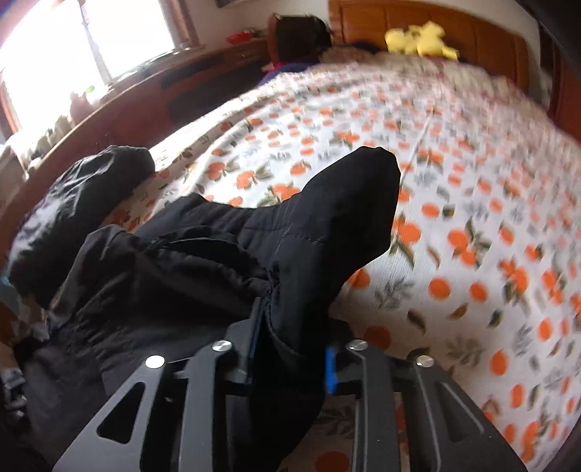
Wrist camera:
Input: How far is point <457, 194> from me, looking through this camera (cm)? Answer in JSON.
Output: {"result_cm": 20.8}
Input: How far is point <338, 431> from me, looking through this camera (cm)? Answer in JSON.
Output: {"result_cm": 10.3}
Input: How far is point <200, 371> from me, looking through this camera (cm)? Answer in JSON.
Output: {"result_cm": 6.0}
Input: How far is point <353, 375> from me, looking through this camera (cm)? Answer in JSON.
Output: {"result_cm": 6.3}
